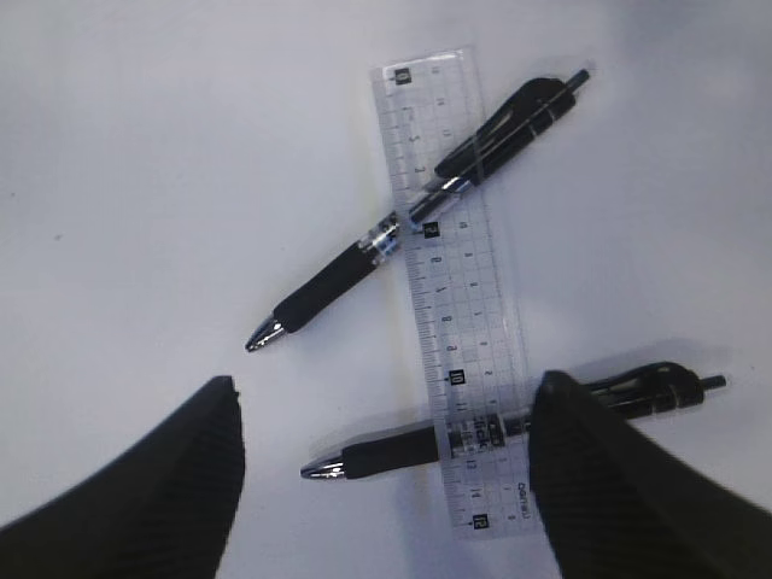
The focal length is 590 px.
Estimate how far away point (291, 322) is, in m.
0.203
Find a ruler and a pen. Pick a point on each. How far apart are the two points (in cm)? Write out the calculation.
Ruler: at (427, 97), depth ≈ 20.3 cm
Pen: at (539, 101), depth ≈ 19.4 cm
Gap across the image ≈ 3.6 cm
Depth gap = 20.3 − 19.4 = 0.9 cm
Distance = √(gap across the image² + depth gap²) = √(3.6² + 0.9²) = 3.7 cm
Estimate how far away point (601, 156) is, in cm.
20.2
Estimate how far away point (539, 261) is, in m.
0.206
